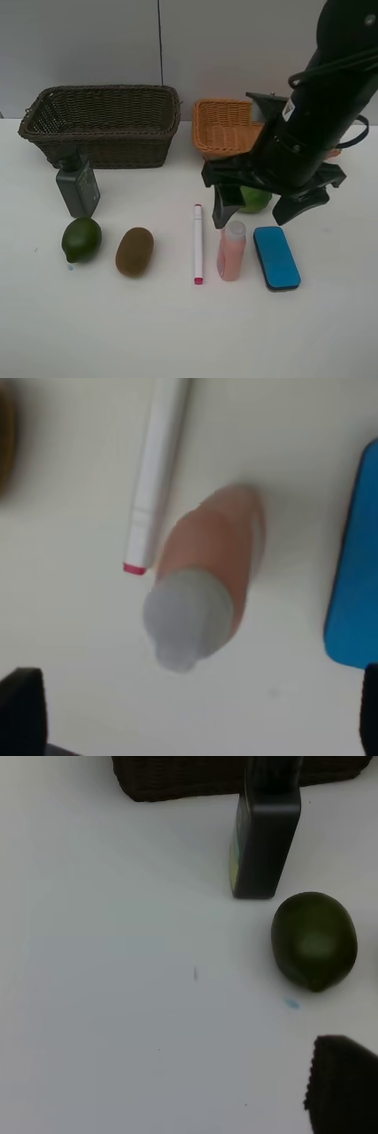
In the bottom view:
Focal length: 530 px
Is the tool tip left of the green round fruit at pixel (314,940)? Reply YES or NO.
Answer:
YES
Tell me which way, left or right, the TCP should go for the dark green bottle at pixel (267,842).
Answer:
I'm going with right.
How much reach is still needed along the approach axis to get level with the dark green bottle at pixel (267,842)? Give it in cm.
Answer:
It's 27.8cm.
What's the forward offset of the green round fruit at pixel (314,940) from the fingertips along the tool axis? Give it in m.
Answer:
I'd say 0.232m.
